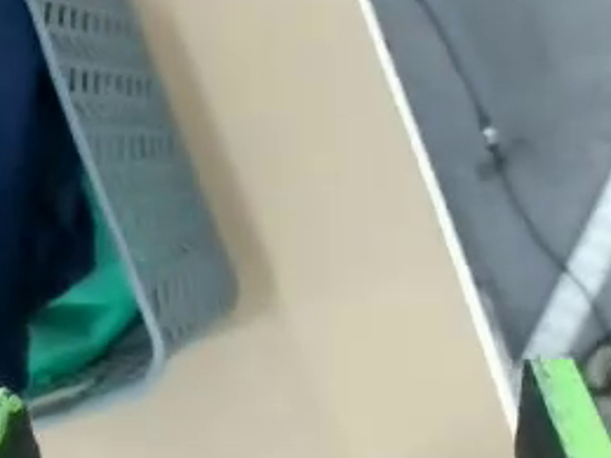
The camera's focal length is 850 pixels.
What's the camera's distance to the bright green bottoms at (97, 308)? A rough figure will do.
45 cm
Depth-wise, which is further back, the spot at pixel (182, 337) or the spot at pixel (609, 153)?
The spot at pixel (609, 153)
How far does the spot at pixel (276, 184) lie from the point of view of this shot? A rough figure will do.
47 cm
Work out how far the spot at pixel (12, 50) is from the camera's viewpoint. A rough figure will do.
34 cm
